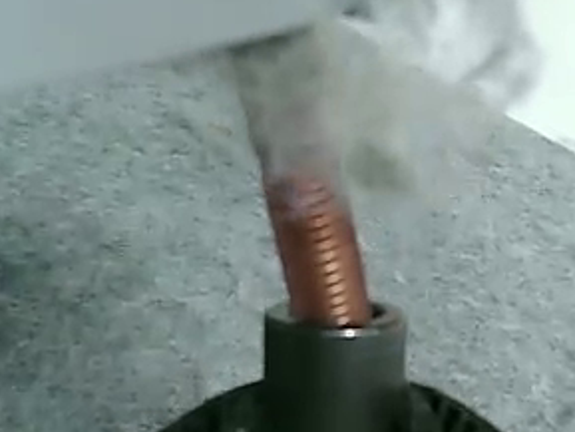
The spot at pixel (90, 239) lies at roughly 32.2cm from the camera.
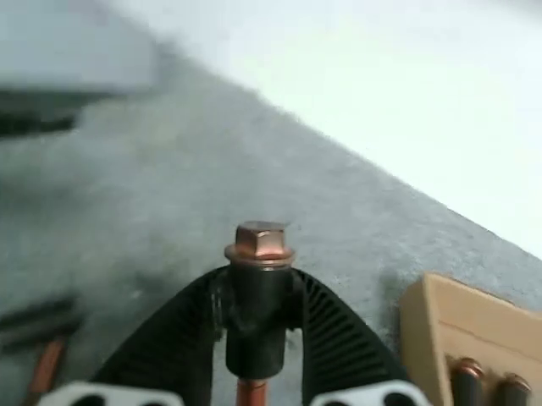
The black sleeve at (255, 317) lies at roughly 10.5cm from the camera.
